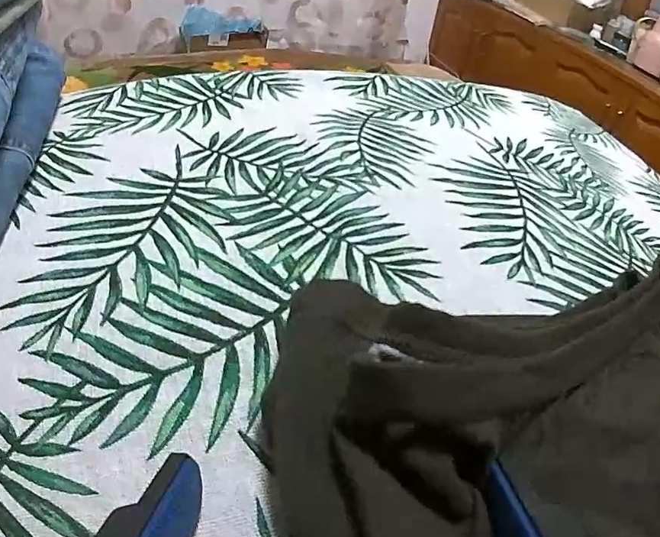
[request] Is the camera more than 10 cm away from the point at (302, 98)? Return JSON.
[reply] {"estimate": true}
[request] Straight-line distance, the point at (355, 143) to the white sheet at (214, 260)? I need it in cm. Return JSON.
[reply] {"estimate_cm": 12.7}
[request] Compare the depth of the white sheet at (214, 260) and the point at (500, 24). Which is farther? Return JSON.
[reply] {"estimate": "point at (500, 24)"}
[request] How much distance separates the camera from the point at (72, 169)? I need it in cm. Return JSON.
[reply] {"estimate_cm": 21.5}
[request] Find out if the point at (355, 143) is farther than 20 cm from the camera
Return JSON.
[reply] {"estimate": true}
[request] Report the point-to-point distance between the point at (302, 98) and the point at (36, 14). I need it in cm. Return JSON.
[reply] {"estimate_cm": 18.2}
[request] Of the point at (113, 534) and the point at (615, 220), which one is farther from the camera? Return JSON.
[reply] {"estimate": "point at (615, 220)"}
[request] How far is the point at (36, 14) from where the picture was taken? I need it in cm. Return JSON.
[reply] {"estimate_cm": 19.5}
